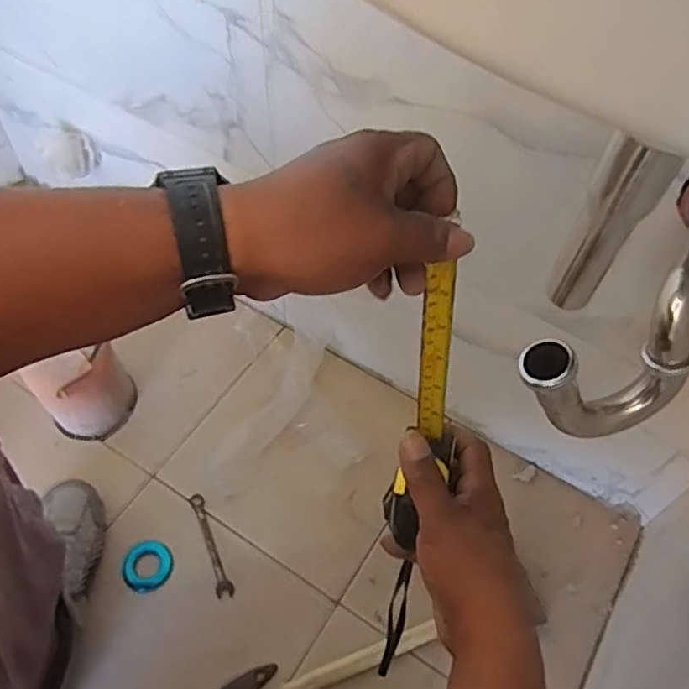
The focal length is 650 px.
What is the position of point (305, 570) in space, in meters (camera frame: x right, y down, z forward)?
(-0.050, 0.288, 0.846)

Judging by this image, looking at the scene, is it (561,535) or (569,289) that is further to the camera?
(561,535)

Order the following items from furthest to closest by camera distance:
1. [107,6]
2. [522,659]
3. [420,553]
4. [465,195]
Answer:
[107,6] > [465,195] > [420,553] > [522,659]

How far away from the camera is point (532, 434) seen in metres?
0.891

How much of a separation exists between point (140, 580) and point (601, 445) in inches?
23.83

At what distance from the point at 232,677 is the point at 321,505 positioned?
0.746 feet

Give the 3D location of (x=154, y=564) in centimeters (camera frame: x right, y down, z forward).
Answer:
(-23.8, 27.6, 84.1)

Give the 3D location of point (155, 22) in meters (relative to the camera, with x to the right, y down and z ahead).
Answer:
(-0.211, -0.360, 0.718)

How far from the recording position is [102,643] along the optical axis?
0.797 meters

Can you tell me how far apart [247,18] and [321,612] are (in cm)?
67.7

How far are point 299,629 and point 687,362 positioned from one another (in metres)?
0.557

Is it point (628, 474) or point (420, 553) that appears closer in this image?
point (420, 553)

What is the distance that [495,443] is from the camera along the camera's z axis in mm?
923

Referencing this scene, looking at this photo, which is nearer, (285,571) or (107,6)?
(107,6)

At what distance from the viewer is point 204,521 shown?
0.871 m

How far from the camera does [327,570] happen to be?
84.3 cm

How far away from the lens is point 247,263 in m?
0.280

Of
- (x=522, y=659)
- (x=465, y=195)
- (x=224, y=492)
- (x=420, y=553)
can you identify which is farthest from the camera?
(x=224, y=492)

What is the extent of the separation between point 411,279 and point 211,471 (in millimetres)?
621

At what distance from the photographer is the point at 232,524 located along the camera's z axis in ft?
2.870

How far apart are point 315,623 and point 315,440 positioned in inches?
9.35

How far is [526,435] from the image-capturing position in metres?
0.894

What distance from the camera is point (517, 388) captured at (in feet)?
2.907
